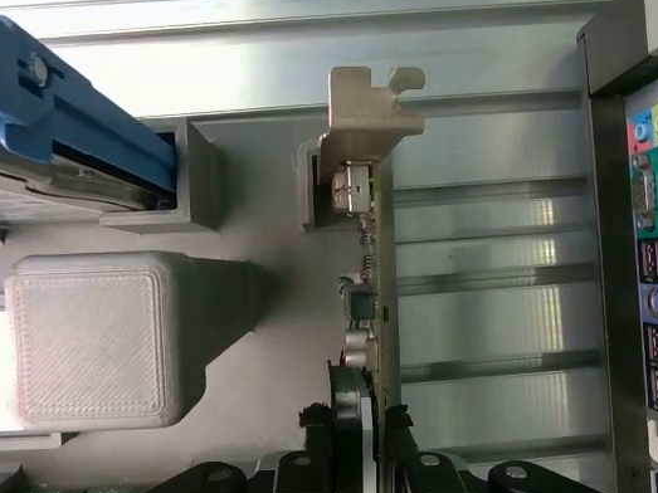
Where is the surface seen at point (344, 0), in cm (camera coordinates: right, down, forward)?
(0.7, -11.1, 22.8)

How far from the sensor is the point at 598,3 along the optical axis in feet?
0.737

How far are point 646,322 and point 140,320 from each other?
0.203 meters

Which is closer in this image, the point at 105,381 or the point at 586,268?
the point at 105,381

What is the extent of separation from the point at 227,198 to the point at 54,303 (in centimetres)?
14.5

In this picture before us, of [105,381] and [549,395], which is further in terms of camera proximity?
[549,395]

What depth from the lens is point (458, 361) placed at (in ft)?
0.728

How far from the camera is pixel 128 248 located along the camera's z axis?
21.8cm

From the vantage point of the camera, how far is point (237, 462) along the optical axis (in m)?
0.215

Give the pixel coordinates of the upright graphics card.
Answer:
(368, 253)

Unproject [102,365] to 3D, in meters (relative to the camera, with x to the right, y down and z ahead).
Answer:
(-0.035, 0.019, 0.077)

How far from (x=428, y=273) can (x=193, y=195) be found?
4.23 inches

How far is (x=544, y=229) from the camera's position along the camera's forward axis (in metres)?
0.223

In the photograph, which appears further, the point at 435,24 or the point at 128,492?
the point at 435,24

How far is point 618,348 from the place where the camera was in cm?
20.3

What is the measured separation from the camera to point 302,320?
218 millimetres

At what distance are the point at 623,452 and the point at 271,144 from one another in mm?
203

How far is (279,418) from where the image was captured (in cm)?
21.7
